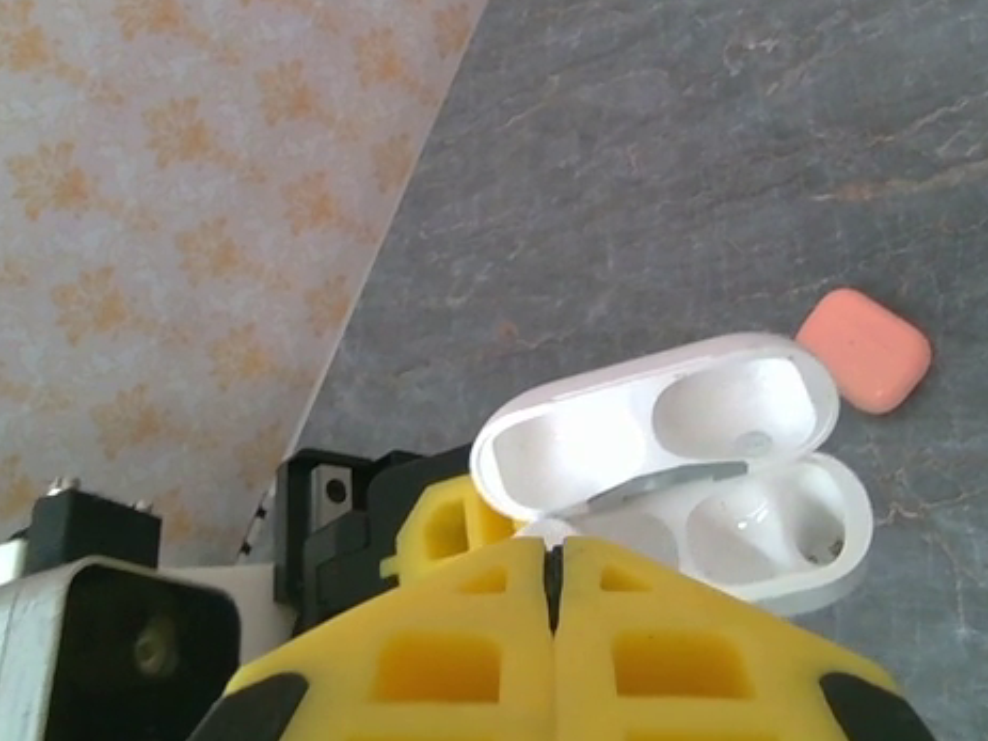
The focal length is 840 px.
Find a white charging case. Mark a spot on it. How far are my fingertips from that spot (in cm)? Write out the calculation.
Where the fingertips would meet: at (562, 578), depth ~ 9.3 cm
White charging case: at (732, 408), depth ~ 13.4 cm
Forward = object depth - fingertip depth = 13.4 - 9.3 = 4.1 cm
Right of the fingertips ~ 2.8 cm
Down from the fingertips ~ -1.2 cm
Total distance = sqrt(forward**2 + right**2 + down**2) = sqrt(4.1**2 + 2.8**2 + (-1.2)**2) = 5.1 cm
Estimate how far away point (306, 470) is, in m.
0.20
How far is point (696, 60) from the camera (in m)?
0.54
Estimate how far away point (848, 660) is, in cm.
6.5
